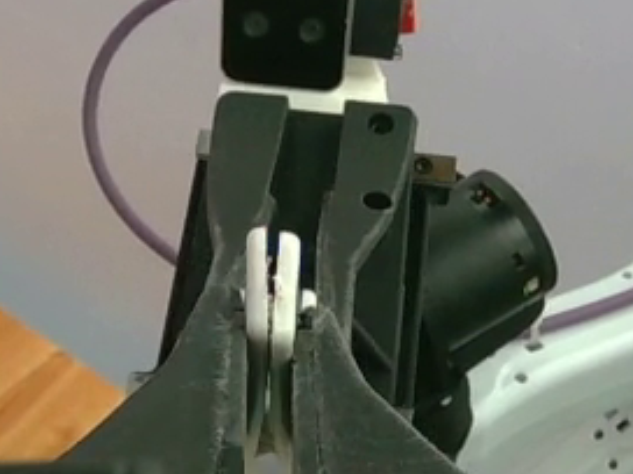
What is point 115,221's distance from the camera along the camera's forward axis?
2.787 feet

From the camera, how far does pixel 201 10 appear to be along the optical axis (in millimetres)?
784

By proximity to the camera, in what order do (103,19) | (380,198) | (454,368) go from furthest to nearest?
(103,19) → (454,368) → (380,198)

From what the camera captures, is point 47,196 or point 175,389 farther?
point 47,196

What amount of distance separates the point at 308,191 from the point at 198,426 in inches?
7.01

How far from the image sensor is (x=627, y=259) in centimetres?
78.0

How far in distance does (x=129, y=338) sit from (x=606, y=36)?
0.510m

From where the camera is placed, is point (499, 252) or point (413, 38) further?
point (413, 38)

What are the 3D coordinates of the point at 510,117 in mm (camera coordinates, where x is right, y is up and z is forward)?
(161, 100, 763)

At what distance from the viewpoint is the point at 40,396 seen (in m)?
0.757

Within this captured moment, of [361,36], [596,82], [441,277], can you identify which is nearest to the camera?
[361,36]

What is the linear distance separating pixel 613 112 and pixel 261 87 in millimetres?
526

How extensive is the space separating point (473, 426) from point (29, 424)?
44.9cm

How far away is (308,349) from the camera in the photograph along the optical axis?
119mm

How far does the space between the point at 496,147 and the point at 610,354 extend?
1.225 ft

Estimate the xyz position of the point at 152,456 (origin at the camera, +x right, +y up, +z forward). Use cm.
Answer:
(-1.5, -2.0, 8.3)

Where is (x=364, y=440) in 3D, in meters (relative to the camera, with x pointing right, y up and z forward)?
(0.005, -0.020, 0.089)

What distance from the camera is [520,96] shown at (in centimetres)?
75.8

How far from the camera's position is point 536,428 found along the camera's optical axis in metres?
0.418

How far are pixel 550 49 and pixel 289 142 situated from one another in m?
0.529

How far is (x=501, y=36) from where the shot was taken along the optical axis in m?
0.746

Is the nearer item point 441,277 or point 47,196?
point 441,277

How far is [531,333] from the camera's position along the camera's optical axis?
0.420m
